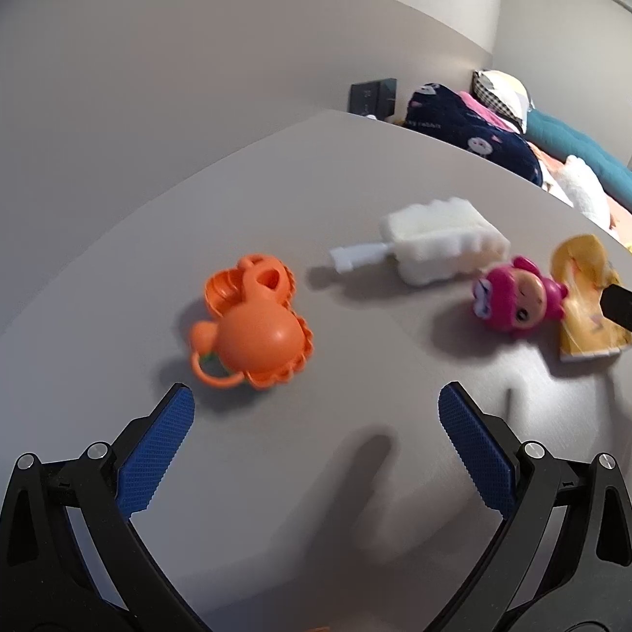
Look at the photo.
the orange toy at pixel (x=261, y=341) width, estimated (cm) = 4.7
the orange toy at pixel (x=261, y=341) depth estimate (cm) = 11.9
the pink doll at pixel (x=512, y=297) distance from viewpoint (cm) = 13.1
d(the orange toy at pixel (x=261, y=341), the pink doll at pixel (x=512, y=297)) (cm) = 12.4
